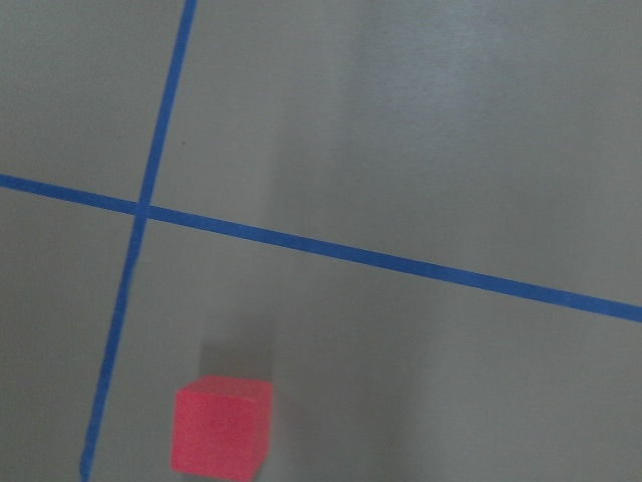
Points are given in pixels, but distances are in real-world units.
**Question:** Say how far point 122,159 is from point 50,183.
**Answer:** About 6.4 centimetres.

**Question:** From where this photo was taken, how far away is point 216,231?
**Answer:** About 35.3 centimetres.

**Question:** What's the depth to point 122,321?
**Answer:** About 35.7 centimetres.

